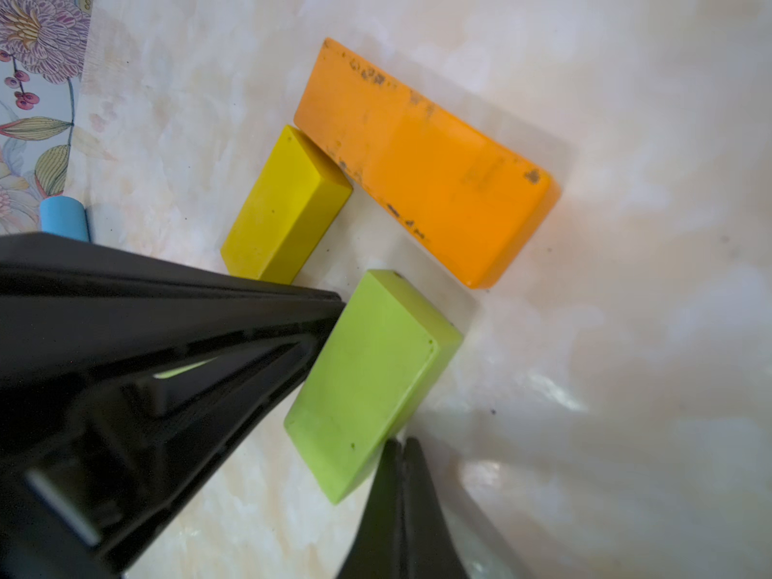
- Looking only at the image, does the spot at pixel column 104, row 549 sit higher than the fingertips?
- no
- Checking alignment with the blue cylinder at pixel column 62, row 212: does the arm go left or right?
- left
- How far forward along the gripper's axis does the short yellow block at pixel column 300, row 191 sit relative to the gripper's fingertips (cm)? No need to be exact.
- about 5 cm
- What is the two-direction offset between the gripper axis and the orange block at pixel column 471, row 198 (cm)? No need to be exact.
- right 1 cm, up 7 cm
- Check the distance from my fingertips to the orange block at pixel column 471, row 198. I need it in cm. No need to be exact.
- about 7 cm
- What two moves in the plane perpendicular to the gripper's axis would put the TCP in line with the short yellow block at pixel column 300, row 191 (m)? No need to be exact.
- left 0.04 m, up 0.06 m
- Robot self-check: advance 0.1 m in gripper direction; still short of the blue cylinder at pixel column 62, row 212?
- yes
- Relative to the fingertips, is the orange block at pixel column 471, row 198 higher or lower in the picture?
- higher
